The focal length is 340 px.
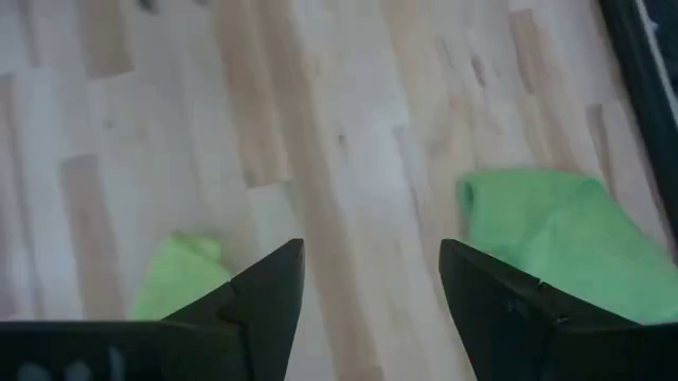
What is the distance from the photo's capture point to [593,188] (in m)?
0.332

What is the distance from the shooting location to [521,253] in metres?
0.299

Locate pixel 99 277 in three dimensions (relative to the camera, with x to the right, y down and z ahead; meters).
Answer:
(-0.232, 0.081, 0.327)

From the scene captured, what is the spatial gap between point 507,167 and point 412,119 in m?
0.107

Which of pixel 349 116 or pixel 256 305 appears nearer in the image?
pixel 256 305

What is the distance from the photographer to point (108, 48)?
0.348m

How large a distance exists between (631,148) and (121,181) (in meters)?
0.514

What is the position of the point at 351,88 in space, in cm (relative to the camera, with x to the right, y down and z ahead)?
(1.1, -10.7, 34.8)

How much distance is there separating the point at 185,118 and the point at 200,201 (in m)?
0.086

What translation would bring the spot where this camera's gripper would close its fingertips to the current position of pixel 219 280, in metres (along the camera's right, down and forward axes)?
(-0.118, 0.059, 0.195)

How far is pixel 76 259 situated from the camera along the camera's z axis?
32.8 centimetres

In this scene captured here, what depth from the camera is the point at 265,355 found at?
0.227 feet

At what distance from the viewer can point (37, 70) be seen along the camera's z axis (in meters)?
0.344

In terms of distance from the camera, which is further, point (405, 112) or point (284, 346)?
point (405, 112)

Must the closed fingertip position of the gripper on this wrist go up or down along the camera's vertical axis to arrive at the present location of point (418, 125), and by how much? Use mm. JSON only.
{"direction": "up", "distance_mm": 87}

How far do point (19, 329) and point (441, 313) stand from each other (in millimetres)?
338

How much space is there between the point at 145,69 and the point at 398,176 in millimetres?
278

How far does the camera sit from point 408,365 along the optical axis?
0.325m

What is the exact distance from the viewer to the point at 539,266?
0.990ft

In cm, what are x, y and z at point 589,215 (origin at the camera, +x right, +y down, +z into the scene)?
(23.9, 2.1, 32.7)

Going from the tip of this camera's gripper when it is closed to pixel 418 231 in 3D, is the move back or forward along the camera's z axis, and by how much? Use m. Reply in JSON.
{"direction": "forward", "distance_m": 0.227}

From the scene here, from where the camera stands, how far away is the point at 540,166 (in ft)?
1.131

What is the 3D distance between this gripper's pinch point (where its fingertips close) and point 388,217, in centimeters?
23.1

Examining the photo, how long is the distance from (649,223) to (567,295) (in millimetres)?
383

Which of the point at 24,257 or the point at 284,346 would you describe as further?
the point at 24,257
